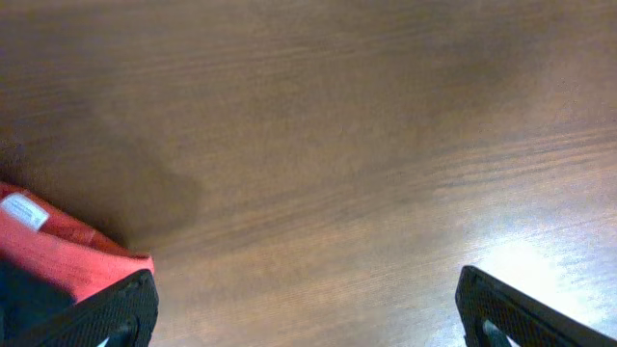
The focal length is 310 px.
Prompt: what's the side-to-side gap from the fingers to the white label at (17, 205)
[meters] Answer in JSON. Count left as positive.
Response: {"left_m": 0.213}

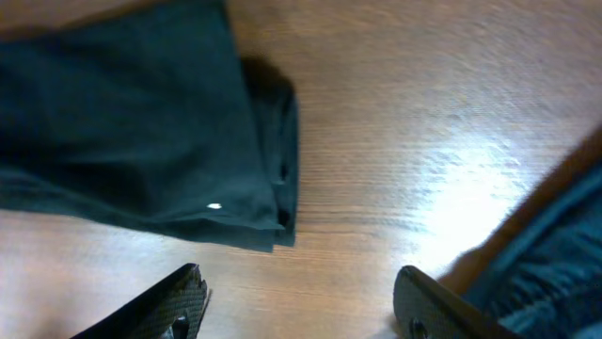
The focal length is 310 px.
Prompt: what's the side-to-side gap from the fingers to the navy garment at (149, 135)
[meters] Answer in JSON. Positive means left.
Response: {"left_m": 0.098}

